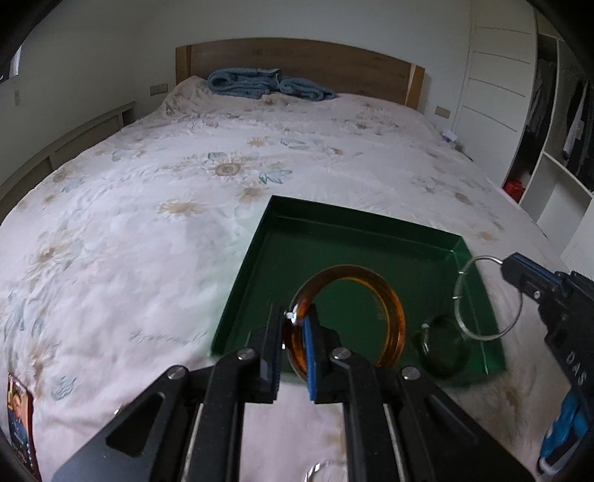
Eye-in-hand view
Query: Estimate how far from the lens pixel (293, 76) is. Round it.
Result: Maybe 1.23 m.
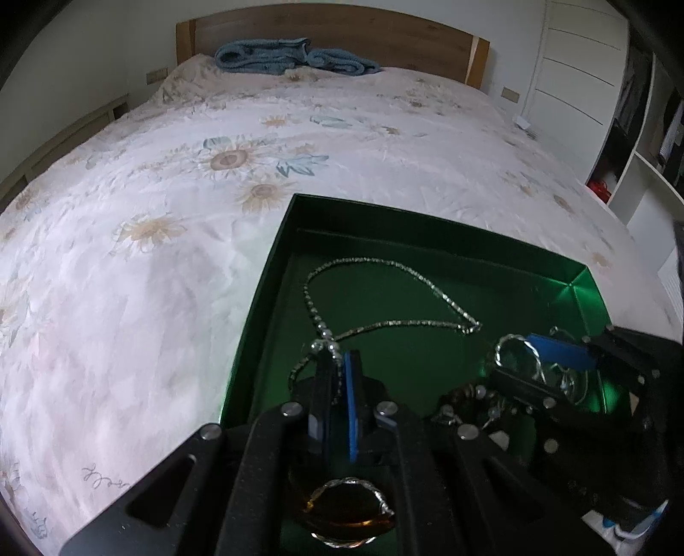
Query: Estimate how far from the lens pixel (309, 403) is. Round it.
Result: Maybe 0.08 m.
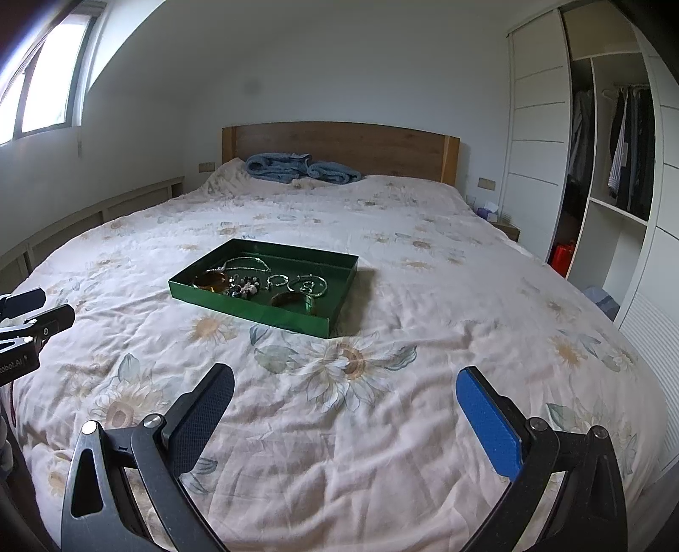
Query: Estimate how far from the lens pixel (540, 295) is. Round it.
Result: Maybe 0.49 m.
